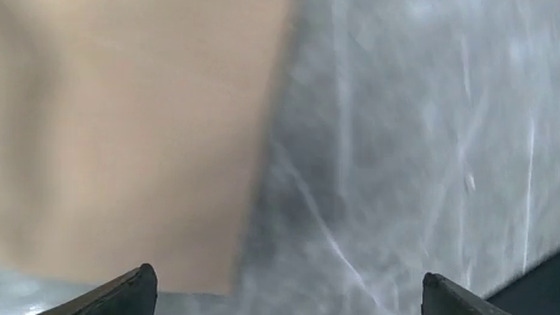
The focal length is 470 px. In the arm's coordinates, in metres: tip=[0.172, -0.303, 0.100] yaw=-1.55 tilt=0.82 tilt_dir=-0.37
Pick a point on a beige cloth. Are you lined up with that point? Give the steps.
Beige cloth: at (101, 67)
Spot straight below the gripper: (227, 238)
Offset right in the image ≈ -0.053 m
Offset up in the image ≈ 0.077 m
Image right, in the arm's axes = (cos(yaw), sin(yaw)) = (cos(-1.55), sin(-1.55)) = (0.021, -1.000)
Image up, in the arm's axes = (-sin(yaw), cos(yaw)) = (1.000, 0.021)
Move = offset right * image right + offset up * image up = -0.053 * (0.021, -1.000) + 0.077 * (1.000, 0.021) = (0.076, 0.055) m
New position = tip + move = (0.172, -0.303) + (0.076, 0.055) = (0.248, -0.248) m
Distance to move = sqrt(0.076^2 + 0.055^2) = 0.094 m
Lined up (within 0.02 m)? 0.094 >= 0.02, so no
